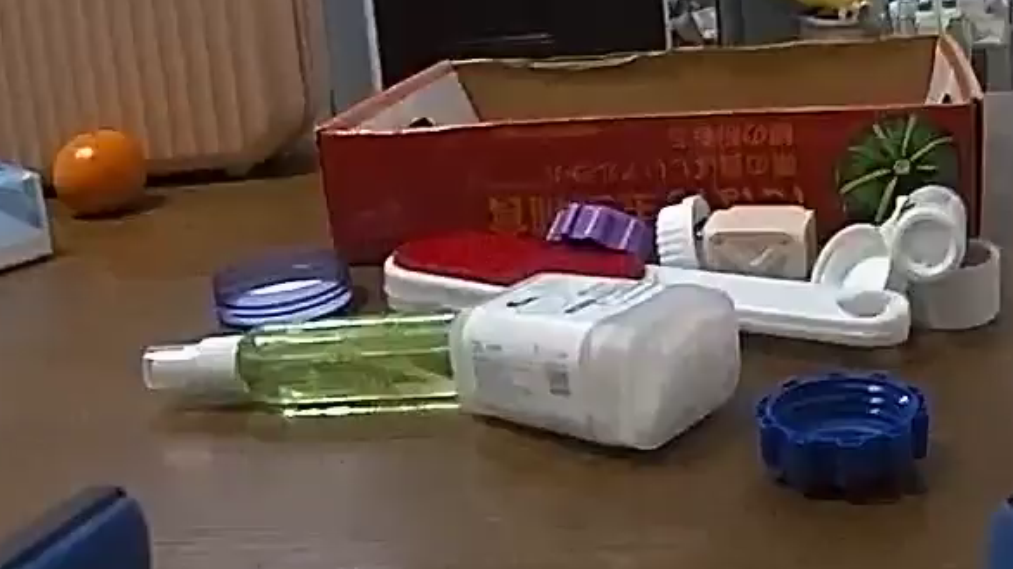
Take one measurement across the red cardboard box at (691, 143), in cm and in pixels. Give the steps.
Physical size: about 32.6 cm
Edges: (323, 168), (980, 125)
Size in the image = sqrt((980 - 323)^2 + (168 - 125)^2) = 658 px
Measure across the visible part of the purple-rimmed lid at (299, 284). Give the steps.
Physical size: about 6.6 cm
Edges: (212, 297), (349, 278)
Size in the image = sqrt((349 - 212)^2 + (297 - 278)^2) = 138 px
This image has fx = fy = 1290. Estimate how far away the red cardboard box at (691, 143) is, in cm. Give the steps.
Distance from the camera = focal length * physical size / size in the image = 1290 * 32.6 / 658 = 63.9 cm
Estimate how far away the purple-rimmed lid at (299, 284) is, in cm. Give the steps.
Distance from the camera = focal length * physical size / size in the image = 1290 * 6.6 / 138 = 61.7 cm
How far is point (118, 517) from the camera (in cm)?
13.2
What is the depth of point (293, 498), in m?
0.41
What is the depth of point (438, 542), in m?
0.38
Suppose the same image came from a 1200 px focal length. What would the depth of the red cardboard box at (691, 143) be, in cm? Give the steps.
Distance from the camera = focal length * physical size / size in the image = 1200 * 32.6 / 658 = 59.5 cm
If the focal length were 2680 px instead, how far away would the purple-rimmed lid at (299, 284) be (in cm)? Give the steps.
Distance from the camera = focal length * physical size / size in the image = 2680 * 6.6 / 138 = 128.2 cm
